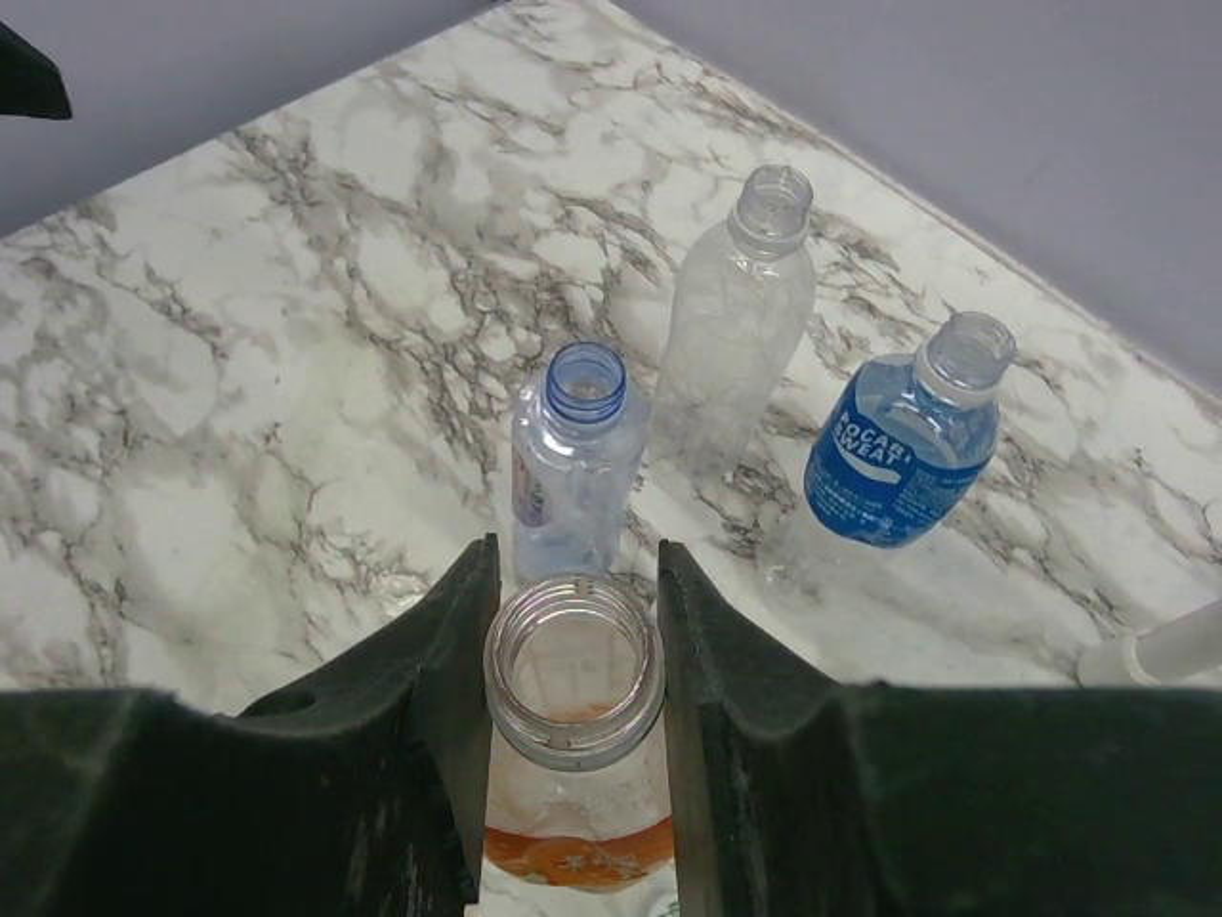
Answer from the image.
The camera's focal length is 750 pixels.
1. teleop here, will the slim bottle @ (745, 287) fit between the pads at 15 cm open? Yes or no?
yes
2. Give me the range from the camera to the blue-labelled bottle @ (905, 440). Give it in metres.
0.29
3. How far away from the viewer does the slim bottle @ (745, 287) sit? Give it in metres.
0.31
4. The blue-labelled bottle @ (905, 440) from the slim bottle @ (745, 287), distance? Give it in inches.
4
